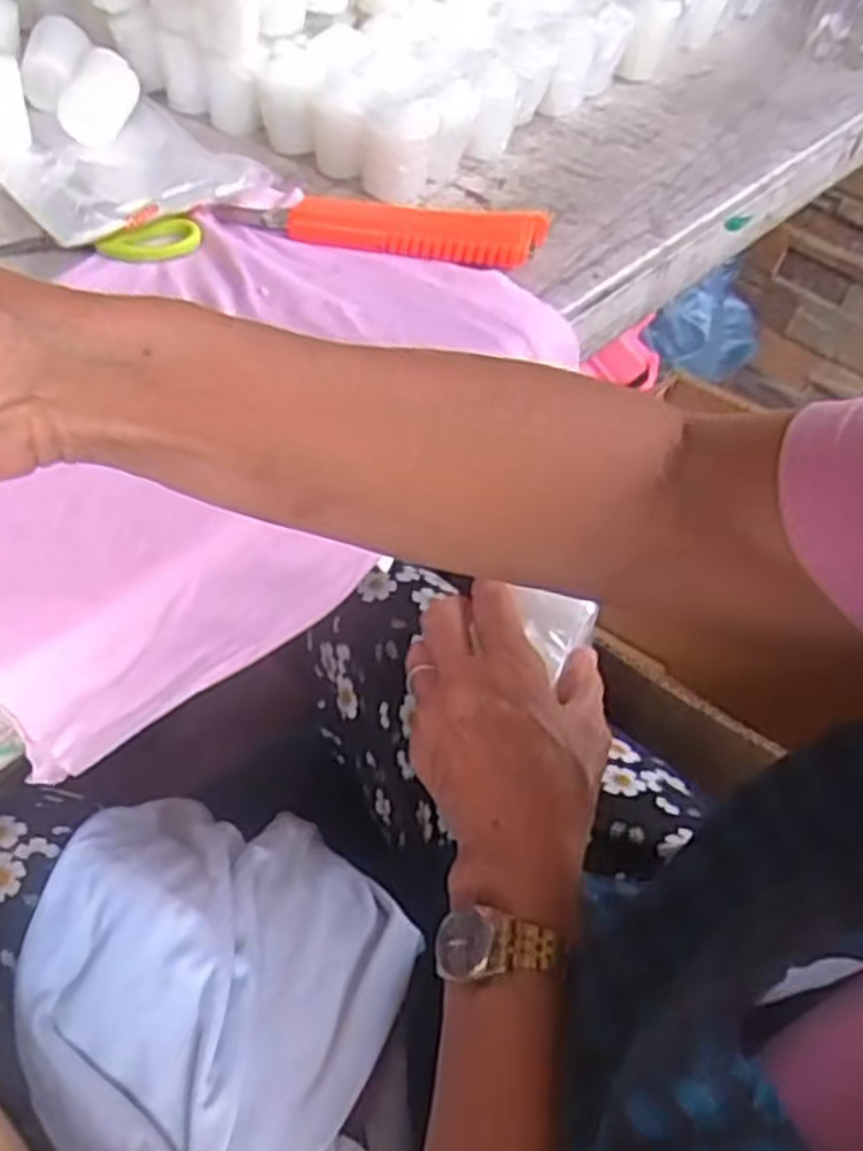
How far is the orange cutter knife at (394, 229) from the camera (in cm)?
46.8
